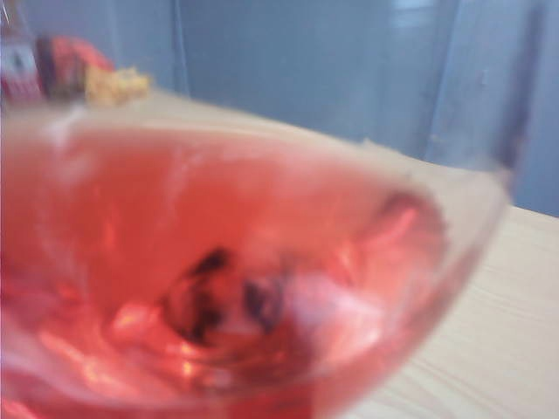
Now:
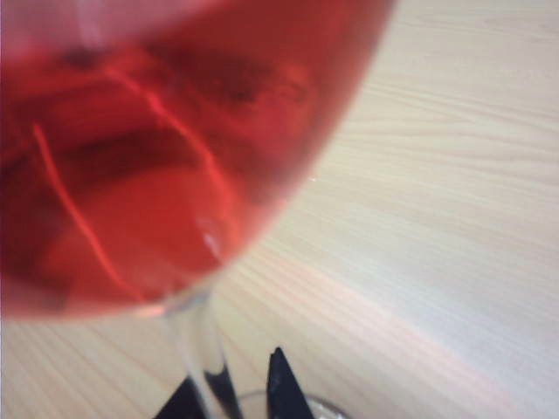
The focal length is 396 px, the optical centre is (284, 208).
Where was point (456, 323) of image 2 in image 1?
out of view
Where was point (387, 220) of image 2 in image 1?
out of view
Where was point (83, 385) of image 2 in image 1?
out of view
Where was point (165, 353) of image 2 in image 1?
out of view
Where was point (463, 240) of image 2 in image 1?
out of view
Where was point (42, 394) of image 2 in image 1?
out of view
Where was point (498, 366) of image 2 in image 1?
out of view
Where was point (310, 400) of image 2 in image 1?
out of view
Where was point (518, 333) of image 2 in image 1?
out of view
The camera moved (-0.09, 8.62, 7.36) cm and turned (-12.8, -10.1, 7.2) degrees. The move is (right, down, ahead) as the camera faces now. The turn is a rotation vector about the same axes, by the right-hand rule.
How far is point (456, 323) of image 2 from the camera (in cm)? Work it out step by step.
In image 1: out of view, so can't triangulate
Estimated depth ≈ 14.9 cm
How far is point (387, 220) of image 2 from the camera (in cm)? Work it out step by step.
In image 1: out of view, so can't triangulate
Estimated depth ≈ 19.5 cm
